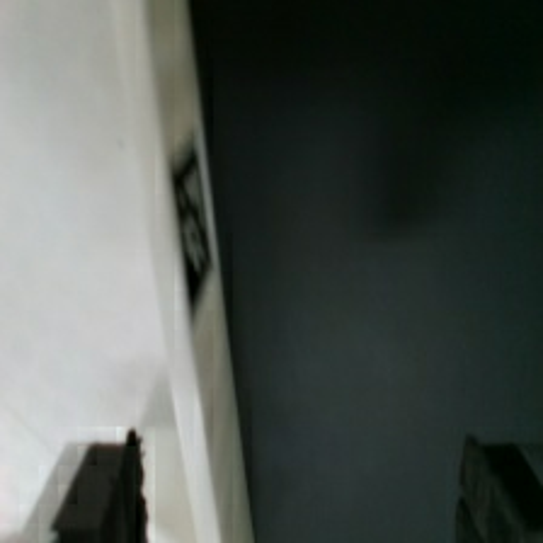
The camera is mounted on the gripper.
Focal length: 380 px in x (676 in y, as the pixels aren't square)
From where this photo was taken, how far away is the slab @ x=73, y=243? (in cm) Format: JSON
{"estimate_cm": 12.6}
Give me the range from the camera to the point at x=321, y=214. (in cm) Format: JSON
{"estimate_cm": 12.4}
Is the point at x=503, y=214 less than 20 cm away from where the picture was taken? Format: JSON
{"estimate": true}
Less than 29 cm from the camera: is that where the point at x=347, y=415 is? Format: JSON
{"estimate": true}
Of the two, the point at x=306, y=69 and the point at x=420, y=376, which is closest to the camera? Format: JSON
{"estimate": "point at x=306, y=69"}
Please report the distance between the lens and the point at x=452, y=156. (in cm) Format: JSON
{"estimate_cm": 11.8}
How far does the camera sit from the point at x=517, y=408? (in cm) Format: JSON
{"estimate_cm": 13.7}
